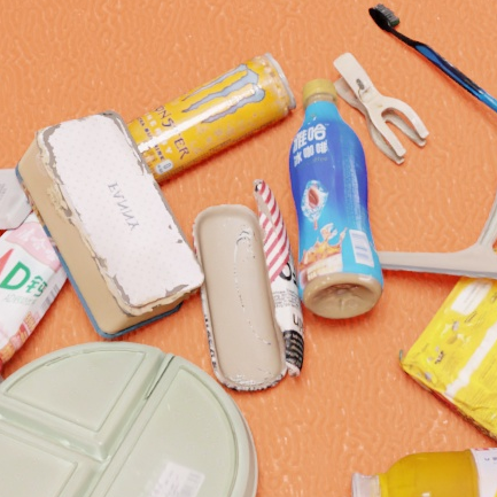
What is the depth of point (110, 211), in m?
0.81
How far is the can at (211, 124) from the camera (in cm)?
89.9
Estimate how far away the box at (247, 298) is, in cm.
84.1
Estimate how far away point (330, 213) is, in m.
0.82
